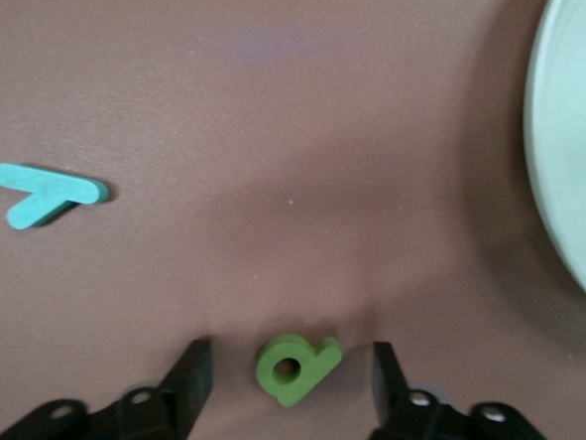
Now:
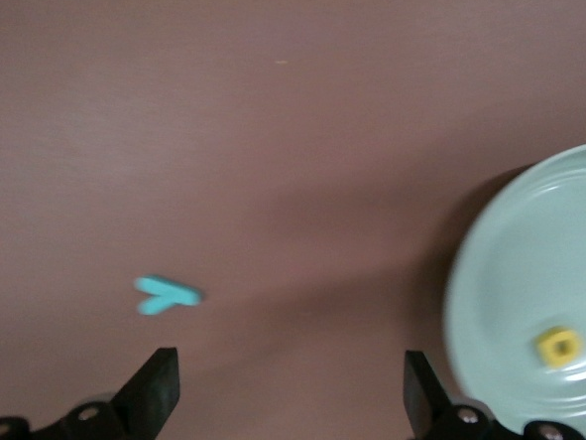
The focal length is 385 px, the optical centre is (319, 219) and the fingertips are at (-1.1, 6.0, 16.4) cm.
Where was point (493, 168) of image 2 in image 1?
out of view
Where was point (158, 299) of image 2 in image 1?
[34, 198]
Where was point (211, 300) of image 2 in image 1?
[128, 198]
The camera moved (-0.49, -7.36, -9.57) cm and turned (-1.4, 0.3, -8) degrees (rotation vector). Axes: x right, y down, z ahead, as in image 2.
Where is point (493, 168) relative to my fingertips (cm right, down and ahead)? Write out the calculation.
In image 1: out of view, so can't triangulate
Depth ~ 24.2 cm
Right of the camera = (x - centre x) * depth / focal length = (493 - 319) * 24.2 / 385 = 10.9 cm
Down from the camera = (y - centre y) * depth / focal length = (168 - 219) * 24.2 / 385 = -3.2 cm
From the fingertips = (right, down, depth) - fingertips = (10.9, -3.2, 24.2) - (-1.1, 6.0, 16.4) = (12.0, -9.2, 7.8) cm
Between the fingers? no
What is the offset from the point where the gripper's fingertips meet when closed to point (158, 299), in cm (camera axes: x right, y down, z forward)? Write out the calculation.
In image 1: (34, 198)
Lens distortion: small
Corrected for the turn = (34, 198) rotated by (1.4, -0.3, 8) degrees = (36, 149)
Shift in y = 149 - 299 = -150 px
Pixels from centre = 149 - 219 = -70 px
Depth = (focal length * move down - pixels from centre * move ahead) / shift = (385 * (-7.36) - (-70) * (-9.57)) / (-150) = (-2833.6 - 669.9) / (-150) = -3503.5 / (-150) = 23.4 cm
Right of the camera = (x - centre x) * depth / focal length = (158 - 319) * 23.4 / 385 = -9.8 cm
Down from the camera = (y - centre y) * depth / focal length = (299 - 219) * 23.4 / 385 = 4.9 cm
From the fingertips = (right, down, depth) - fingertips = (-9.8, 4.9, 23.4) - (-1.1, 6.0, 16.4) = (-8.7, -1.1, 7.0) cm
Between the fingers? no
